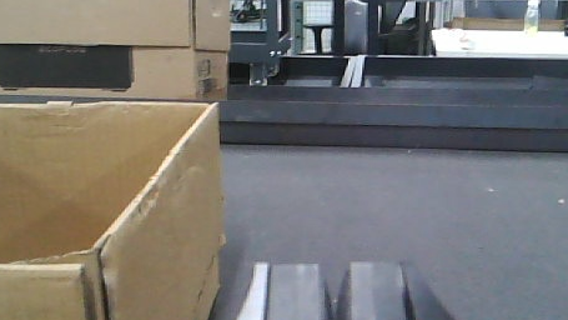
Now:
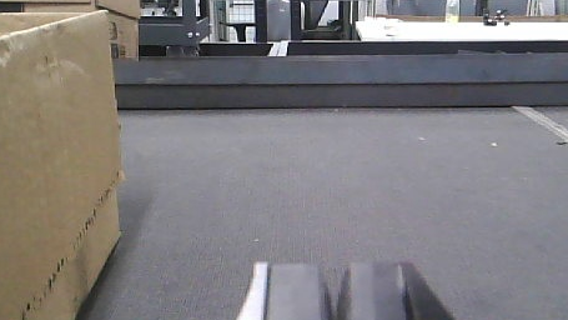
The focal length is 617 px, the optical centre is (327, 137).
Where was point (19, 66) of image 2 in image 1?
[163, 197]
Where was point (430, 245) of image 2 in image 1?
[492, 317]
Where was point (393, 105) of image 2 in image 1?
[465, 147]
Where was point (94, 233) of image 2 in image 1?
[203, 300]
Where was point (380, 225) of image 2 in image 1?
[447, 291]
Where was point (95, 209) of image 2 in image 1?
[204, 279]
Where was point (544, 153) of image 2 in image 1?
out of view
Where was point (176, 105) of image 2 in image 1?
[262, 140]
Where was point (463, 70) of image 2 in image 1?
[535, 117]
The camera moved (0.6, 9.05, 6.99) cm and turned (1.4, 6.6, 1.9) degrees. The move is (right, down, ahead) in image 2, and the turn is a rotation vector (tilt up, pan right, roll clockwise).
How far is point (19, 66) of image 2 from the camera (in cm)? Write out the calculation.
Same point in image 1: (163, 197)
Lens distortion: small
Corrected for the turn = (163, 197) rotated by (-1.4, -6.6, -1.9) degrees = (86, 222)
Shift in y = 222 - 66 = 156 px
Pixels from centre = 222 - 137 = 85 px
Depth = (focal length * move down - pixels from centre * move ahead) / shift = (617 * 9.05 - 85 * 6.99) / 156 = (5583.85 - 594.15) / 156 = 4989.7 / 156 = 32.0 cm
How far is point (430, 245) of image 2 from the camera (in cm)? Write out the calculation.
Same point in image 1: (492, 317)
Lens distortion: small
Corrected for the turn = (492, 317) rotated by (-1.4, -6.6, -1.9) degrees = (425, 325)
Shift in y = 325 - 245 = 80 px
Pixels from centre = 325 - 137 = 188 px
Depth = (focal length * move down - pixels from centre * move ahead) / shift = (617 * 9.05 - 188 * 6.99) / 80 = (5583.85 - 1314.12) / 80 = 4269.73 / 80 = 53.4 cm
